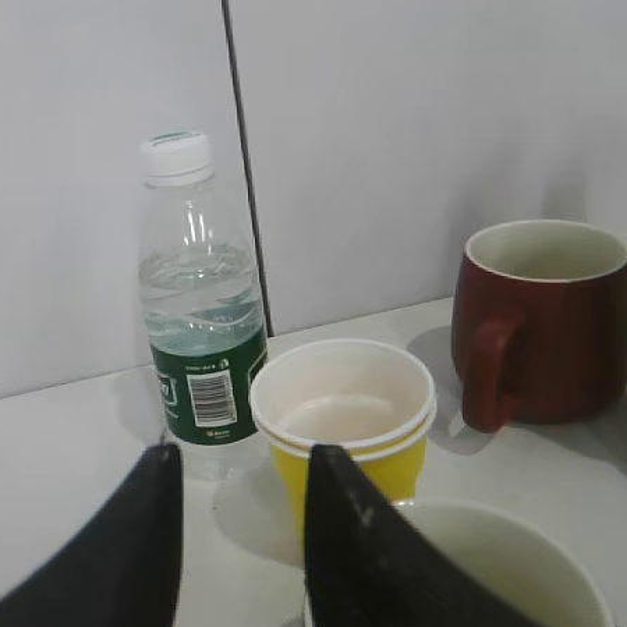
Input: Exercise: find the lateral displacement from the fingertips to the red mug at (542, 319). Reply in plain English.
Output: The lateral shift required before the jaws line up with the red mug at (542, 319) is 0.145 meters right.
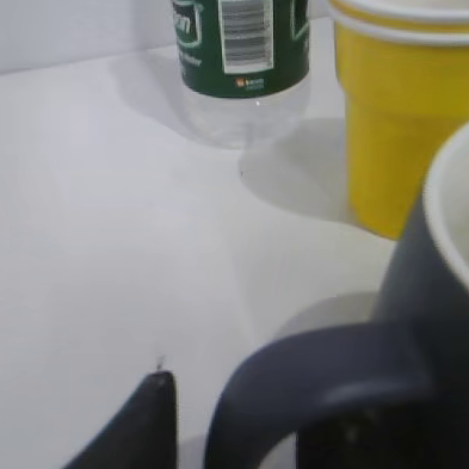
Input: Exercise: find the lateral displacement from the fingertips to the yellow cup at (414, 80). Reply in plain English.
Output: The lateral shift required before the jaws line up with the yellow cup at (414, 80) is 0.050 meters right.
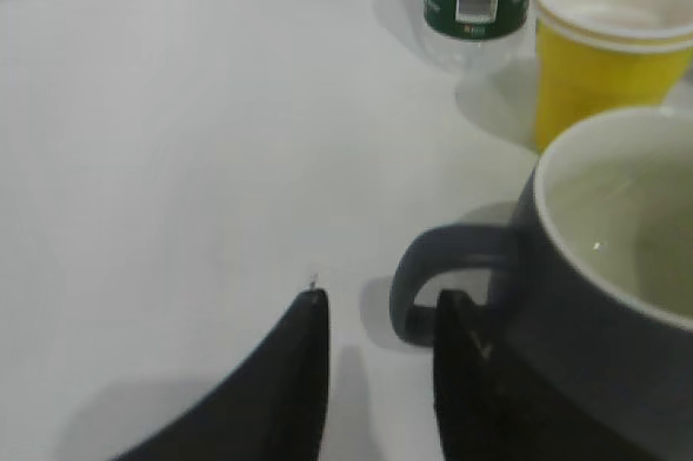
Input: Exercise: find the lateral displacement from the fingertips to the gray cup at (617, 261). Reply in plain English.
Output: The lateral shift required before the jaws line up with the gray cup at (617, 261) is 0.092 meters right.
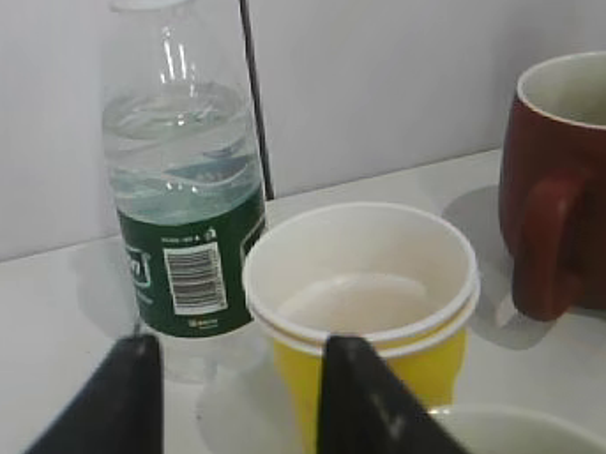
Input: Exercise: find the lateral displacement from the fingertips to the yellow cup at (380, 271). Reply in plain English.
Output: The lateral shift required before the jaws line up with the yellow cup at (380, 271) is 0.053 meters right.
